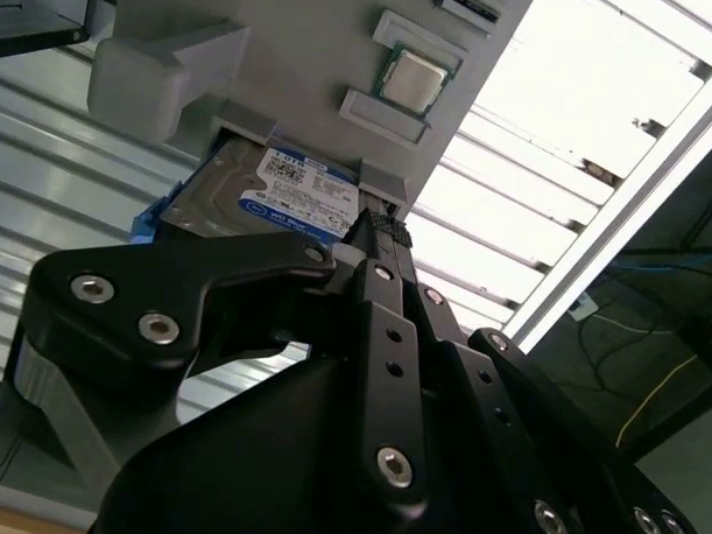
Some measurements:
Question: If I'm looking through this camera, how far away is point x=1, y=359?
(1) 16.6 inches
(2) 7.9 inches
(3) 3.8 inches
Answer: 1

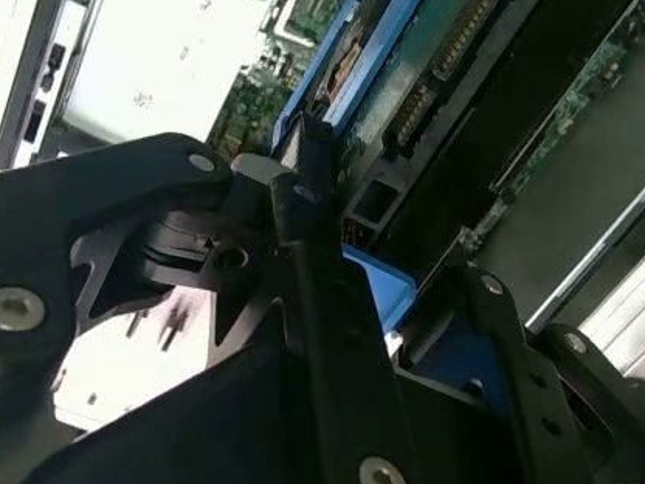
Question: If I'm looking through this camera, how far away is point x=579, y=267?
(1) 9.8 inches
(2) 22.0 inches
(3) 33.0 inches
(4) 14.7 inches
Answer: 4

